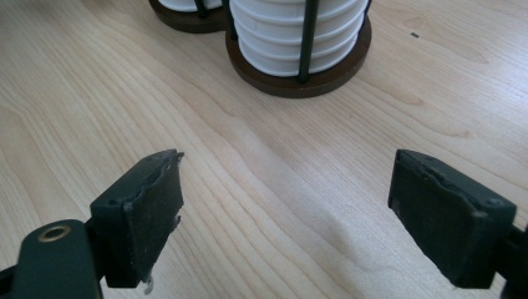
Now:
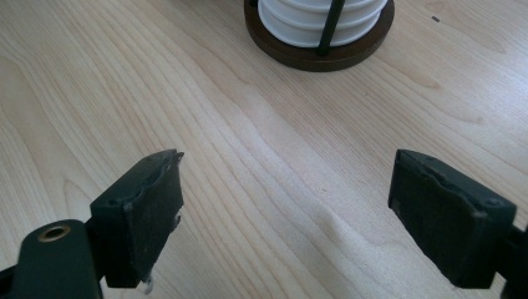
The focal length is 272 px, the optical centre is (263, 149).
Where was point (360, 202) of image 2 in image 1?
[350, 228]
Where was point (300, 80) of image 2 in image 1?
[284, 108]
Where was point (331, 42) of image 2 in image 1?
[310, 70]
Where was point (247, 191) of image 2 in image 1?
[237, 224]
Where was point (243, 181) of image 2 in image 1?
[233, 214]
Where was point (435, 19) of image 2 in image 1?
[414, 35]
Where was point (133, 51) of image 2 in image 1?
[124, 93]
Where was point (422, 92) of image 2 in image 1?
[407, 110]
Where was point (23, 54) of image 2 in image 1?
[23, 104]
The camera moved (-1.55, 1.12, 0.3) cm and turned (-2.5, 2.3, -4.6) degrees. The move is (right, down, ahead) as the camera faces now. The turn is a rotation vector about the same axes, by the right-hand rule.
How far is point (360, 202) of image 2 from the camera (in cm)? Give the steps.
In image 1: (350, 228)
Lens distortion: small
Without the rotation = (350, 228) rotated by (2.5, -2.3, 4.6) degrees = (331, 221)
Parallax in x = 331 − 360 = -29 px
Pixels from centre = 331 − 263 = 68 px
Depth = (focal length × move right − pixels from centre × move ahead) ÷ parallax = (272 × (-1.55) − 68 × 0.3) ÷ (-29) = (-421.6 − 20.4) ÷ (-29) = -442 ÷ (-29) = 15.2 cm
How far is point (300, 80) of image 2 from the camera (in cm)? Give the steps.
In image 1: (284, 108)
Lens distortion: small
Without the rotation = (284, 108) rotated by (2.5, -2.3, 4.6) degrees = (277, 97)
Parallax in x = 277 − 300 = -23 px
Pixels from centre = 277 − 263 = 14 px
Depth = (focal length × move right − pixels from centre × move ahead) ÷ parallax = (272 × (-1.55) − 14 × 0.3) ÷ (-23) = (-421.6 − 4.2) ÷ (-23) = -425.8 ÷ (-23) = 18.5 cm
